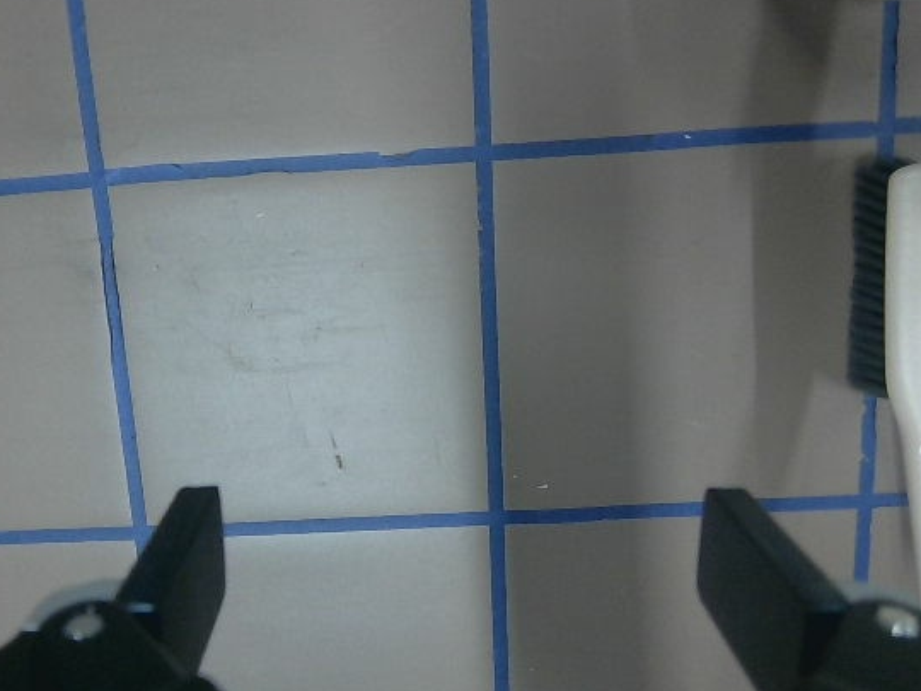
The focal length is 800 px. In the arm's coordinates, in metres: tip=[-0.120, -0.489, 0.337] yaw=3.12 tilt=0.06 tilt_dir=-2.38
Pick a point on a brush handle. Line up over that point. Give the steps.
Brush handle: at (911, 195)
Spot straight below the gripper: (413, 284)
Error right in the image ≈ 0.268 m
Error up in the image ≈ 0.052 m
Image right, in the arm's axes = (cos(yaw), sin(yaw)) = (cos(3.12), sin(3.12)) = (-1.000, 0.022)
Image up, in the arm's axes = (-sin(yaw), cos(yaw)) = (-0.022, -1.000)
Move = error right × image right + error up × image up = 0.268 × (-1.000, 0.022) + 0.052 × (-0.022, -1.000) = (-0.269, -0.046) m
Target = tip + move = (-0.120, -0.489) + (-0.269, -0.046) = (-0.389, -0.535) m
Distance to move = √((-0.269)² + (-0.046)²) = 0.273 m
Lined up before the move (within 0.02 m)? 0.273 ≥ 0.02, so no
